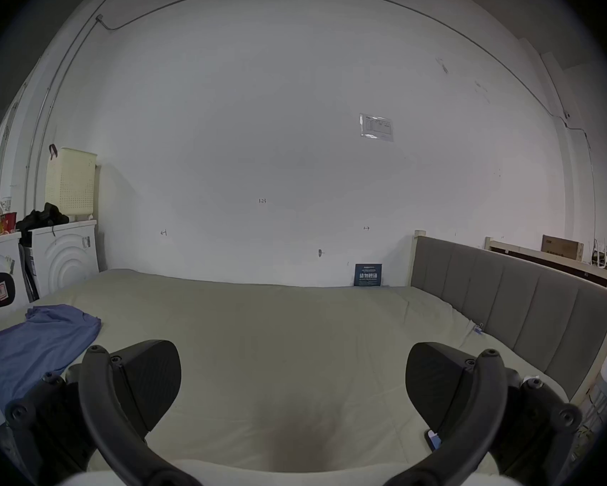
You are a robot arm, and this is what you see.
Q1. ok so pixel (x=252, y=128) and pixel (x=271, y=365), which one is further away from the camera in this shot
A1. pixel (x=252, y=128)

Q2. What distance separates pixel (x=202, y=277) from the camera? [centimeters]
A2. 113.2

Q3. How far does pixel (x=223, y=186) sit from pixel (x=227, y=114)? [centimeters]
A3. 45.8

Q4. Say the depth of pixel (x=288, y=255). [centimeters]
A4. 115.1

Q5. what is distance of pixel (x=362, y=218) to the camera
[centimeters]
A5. 115.6

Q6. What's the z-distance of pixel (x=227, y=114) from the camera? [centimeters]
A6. 101.3

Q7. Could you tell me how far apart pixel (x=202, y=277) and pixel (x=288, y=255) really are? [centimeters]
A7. 55.1

